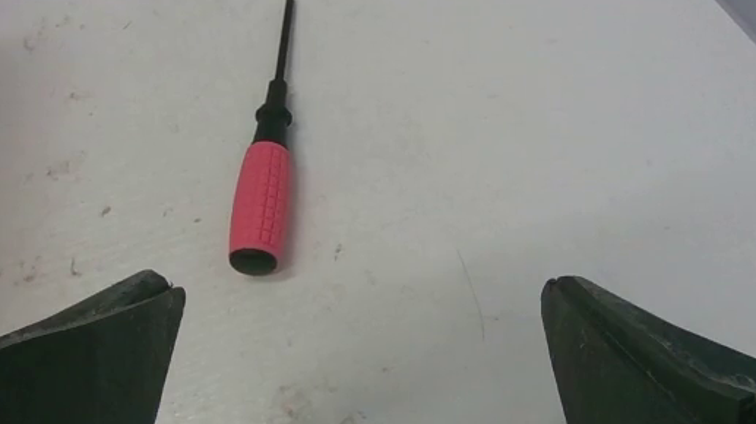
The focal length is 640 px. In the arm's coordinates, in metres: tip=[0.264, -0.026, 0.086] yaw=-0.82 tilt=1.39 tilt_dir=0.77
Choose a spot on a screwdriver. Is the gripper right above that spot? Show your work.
Screwdriver: pixel (263, 182)
Going straight down, the gripper lands at: (377, 388)
Offset right in the picture ≈ -0.045 m
Offset up in the picture ≈ 0.080 m
Picture right, in the arm's axes = (cos(yaw), sin(yaw)) = (cos(-0.82), sin(-0.82)) = (0.682, -0.731)
Picture up, in the arm's axes = (-sin(yaw), cos(yaw)) = (0.731, 0.682)
Move = offset right × picture right + offset up × picture up = -0.045 × (0.682, -0.731) + 0.080 × (0.731, 0.682) = (0.028, 0.087) m
Goal = tip + move = (0.264, -0.026) + (0.028, 0.087) = (0.292, 0.061) m
Length of the move = √(0.028² + 0.087²) = 0.091 m
Lined up (within 0.02 m)? 0.091 ≥ 0.02, so no
